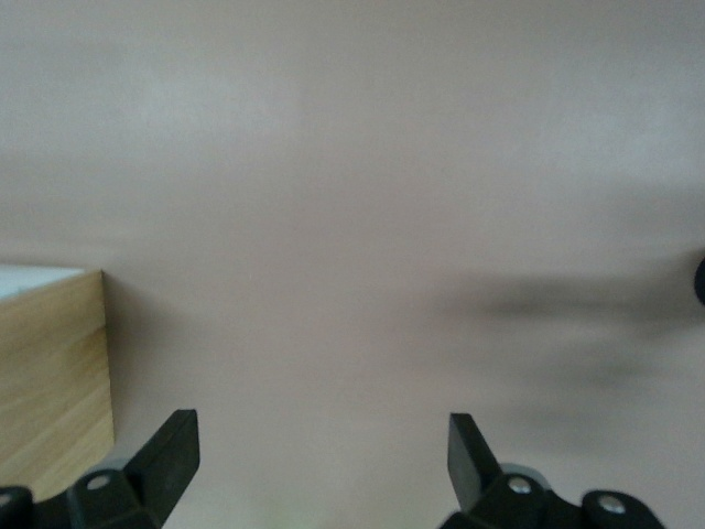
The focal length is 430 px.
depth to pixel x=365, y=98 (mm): 482
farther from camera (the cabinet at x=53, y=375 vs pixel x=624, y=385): pixel x=624, y=385
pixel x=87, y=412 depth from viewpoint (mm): 534
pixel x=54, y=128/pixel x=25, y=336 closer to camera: pixel x=25, y=336
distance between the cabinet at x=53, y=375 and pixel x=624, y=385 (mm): 691
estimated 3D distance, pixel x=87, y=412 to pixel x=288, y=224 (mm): 350
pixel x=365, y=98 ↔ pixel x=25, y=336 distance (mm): 436
